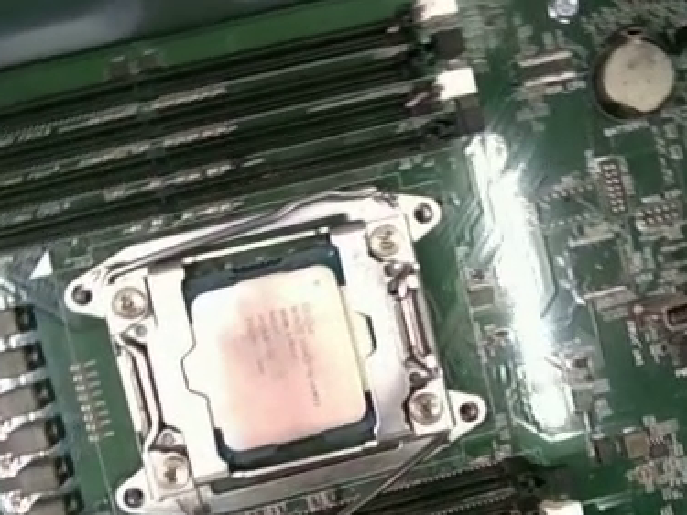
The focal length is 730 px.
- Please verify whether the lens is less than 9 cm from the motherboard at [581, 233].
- No
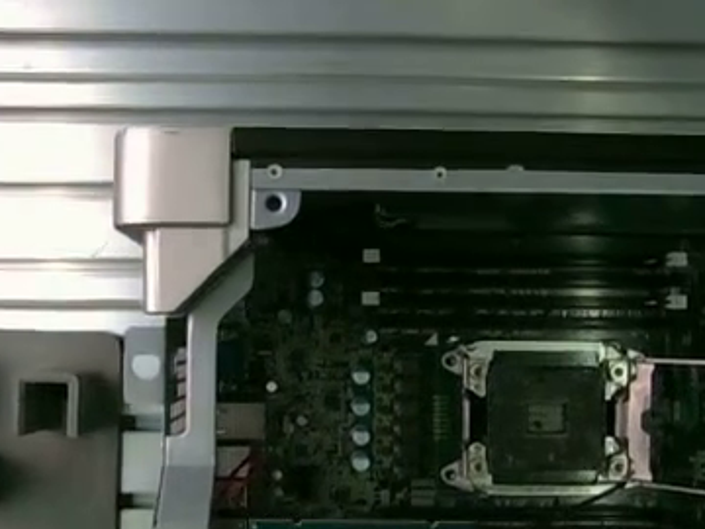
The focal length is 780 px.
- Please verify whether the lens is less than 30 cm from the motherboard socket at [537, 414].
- No
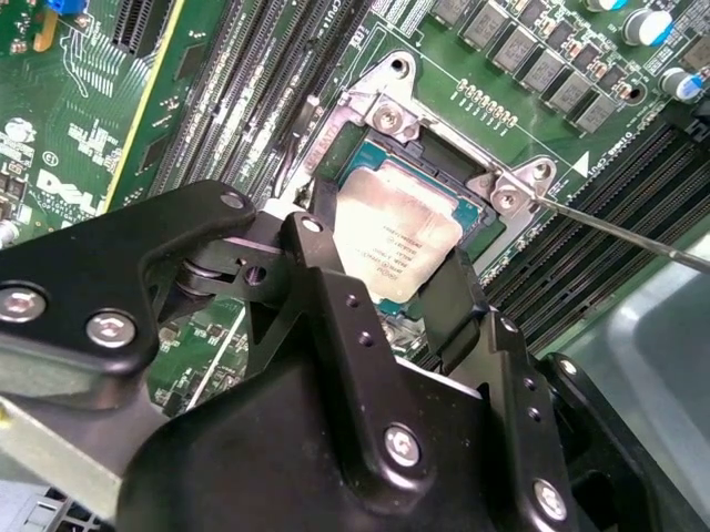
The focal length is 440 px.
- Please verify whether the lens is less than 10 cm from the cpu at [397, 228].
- No
